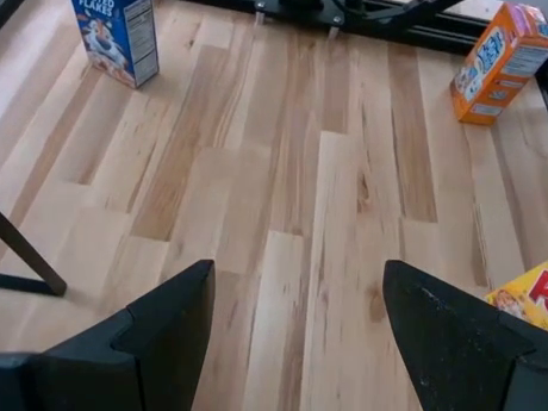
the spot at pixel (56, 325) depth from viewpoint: 30 centimeters
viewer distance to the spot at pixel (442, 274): 38 centimeters
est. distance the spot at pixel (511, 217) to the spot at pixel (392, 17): 32 centimeters
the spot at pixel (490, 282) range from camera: 38 centimeters
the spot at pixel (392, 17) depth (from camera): 55 centimeters
